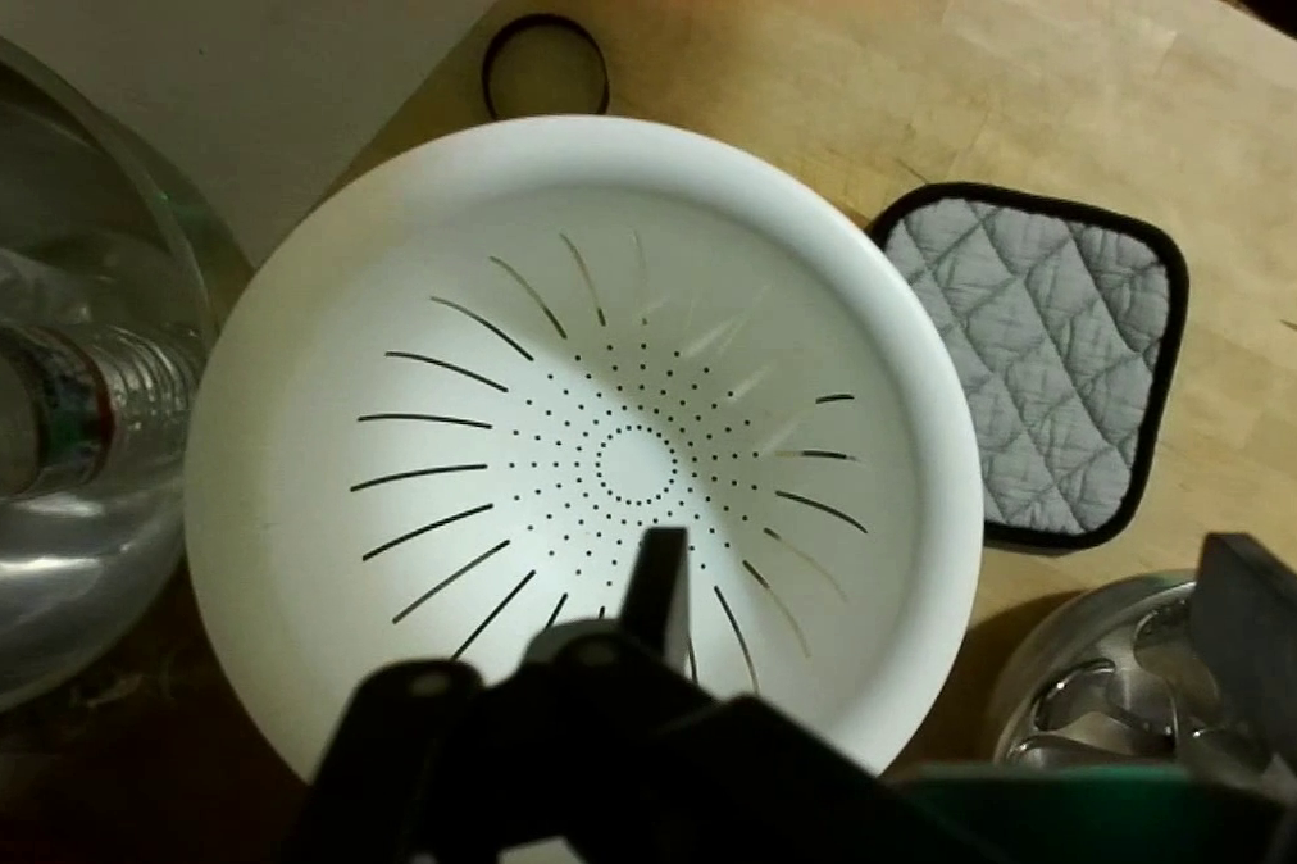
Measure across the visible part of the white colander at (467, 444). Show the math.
Physical size ~ 25.5 cm
Opposite edges: (189, 447), (975, 440)
Size in pixels = sqrt((975 - 189)**2 + (447 - 440)**2) = 786 px
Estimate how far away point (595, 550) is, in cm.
46.0
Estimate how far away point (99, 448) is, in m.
0.351
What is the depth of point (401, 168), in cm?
29.4
